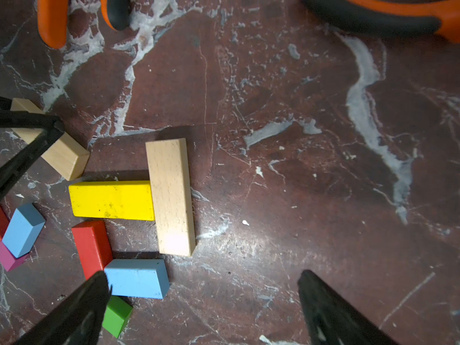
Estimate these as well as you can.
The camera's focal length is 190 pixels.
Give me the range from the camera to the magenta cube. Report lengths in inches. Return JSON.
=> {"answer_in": 9.4}
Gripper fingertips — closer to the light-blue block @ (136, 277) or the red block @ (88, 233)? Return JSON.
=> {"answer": "light-blue block"}
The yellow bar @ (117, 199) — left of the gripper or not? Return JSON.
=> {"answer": true}
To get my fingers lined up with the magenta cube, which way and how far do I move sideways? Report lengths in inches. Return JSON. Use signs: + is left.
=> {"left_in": 9.4}
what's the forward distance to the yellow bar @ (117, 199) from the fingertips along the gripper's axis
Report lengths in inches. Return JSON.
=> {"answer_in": 3.1}
